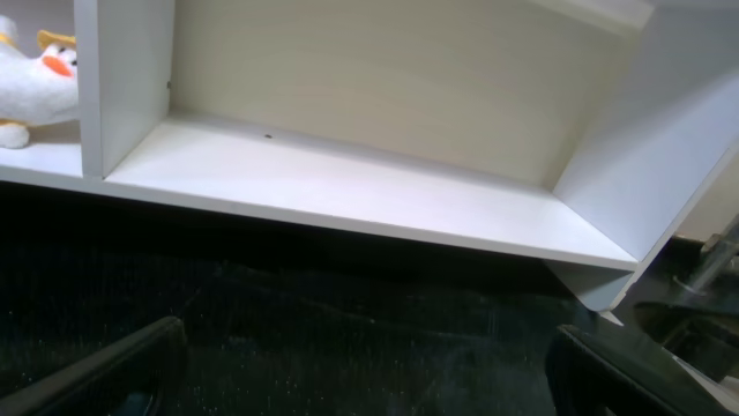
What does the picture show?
A mostly empty white shelf unit above a dark surface, with part of a white plush toy in the left compartment and dark gripper fingers at the bottom.
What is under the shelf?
There is a dark, speckled, shiny surface below the shelf.
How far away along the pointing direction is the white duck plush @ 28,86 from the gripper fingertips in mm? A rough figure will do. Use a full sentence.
Projected onto the approach axis, the distance from the fingertips to the white duck plush @ 28,86 comes to 186 mm.
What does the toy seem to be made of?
Soft plush fabric
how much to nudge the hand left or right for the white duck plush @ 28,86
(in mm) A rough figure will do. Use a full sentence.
In the left-right direction, the white duck plush @ 28,86 is displaced from the claw by 252 mm left.
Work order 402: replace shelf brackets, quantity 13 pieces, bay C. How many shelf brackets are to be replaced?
The work order calls for 13 shelf brackets to be replaced.
